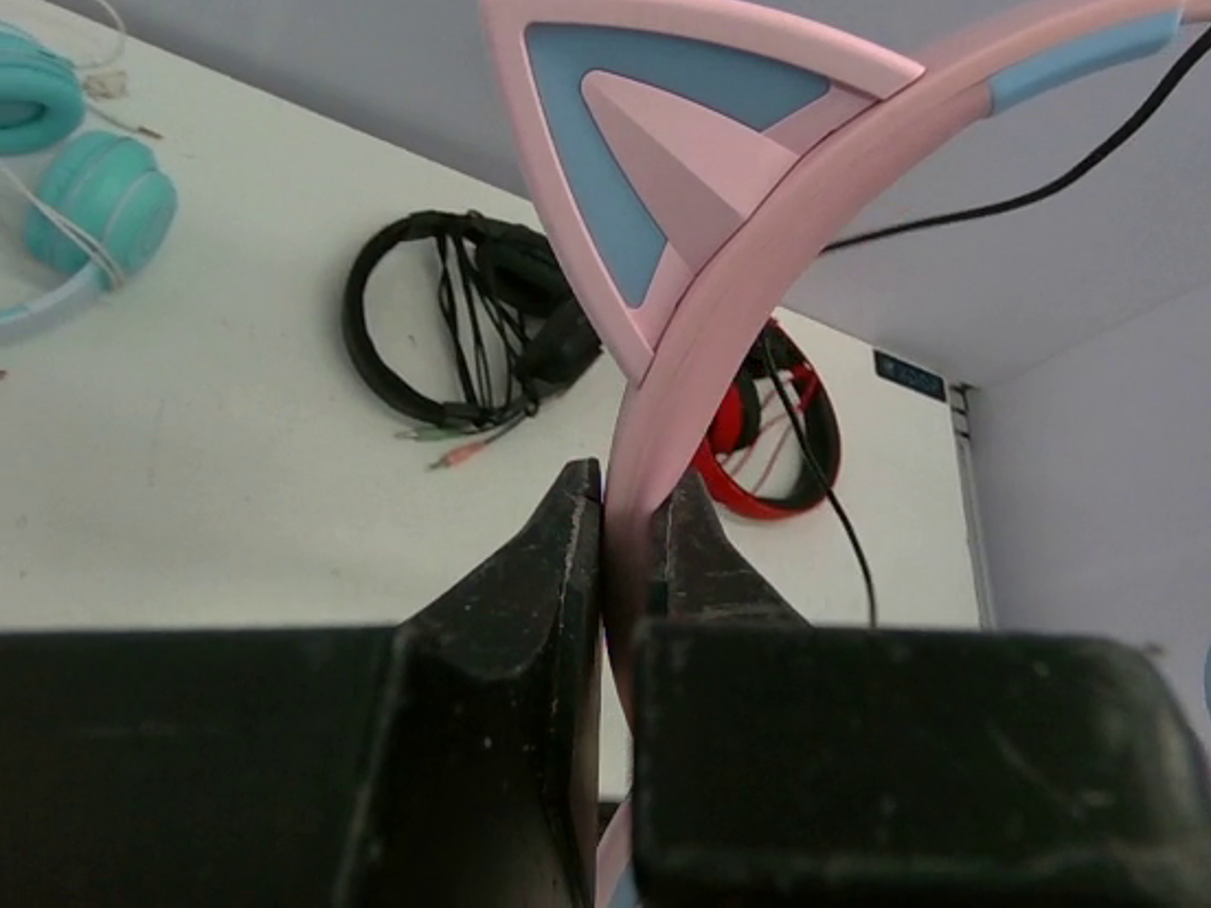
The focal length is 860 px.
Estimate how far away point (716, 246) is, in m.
0.112
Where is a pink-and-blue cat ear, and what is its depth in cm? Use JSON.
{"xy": [665, 106], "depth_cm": 10.7}
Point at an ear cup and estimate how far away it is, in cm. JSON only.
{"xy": [36, 106], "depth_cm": 50.7}
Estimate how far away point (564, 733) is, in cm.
7.8
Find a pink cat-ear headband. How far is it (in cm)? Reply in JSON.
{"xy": [703, 134], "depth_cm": 10.8}
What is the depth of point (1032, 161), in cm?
69.2
